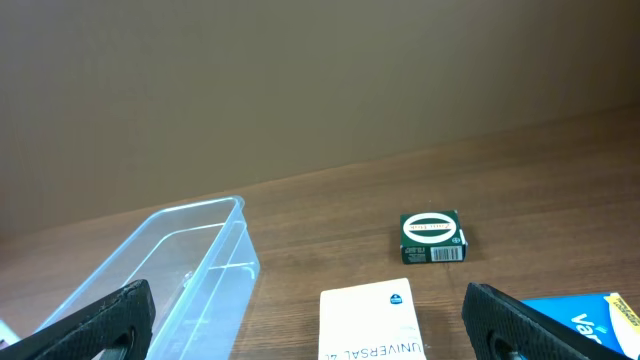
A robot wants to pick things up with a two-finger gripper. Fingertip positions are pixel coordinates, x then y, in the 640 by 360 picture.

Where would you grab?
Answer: [[394, 244], [472, 237]]

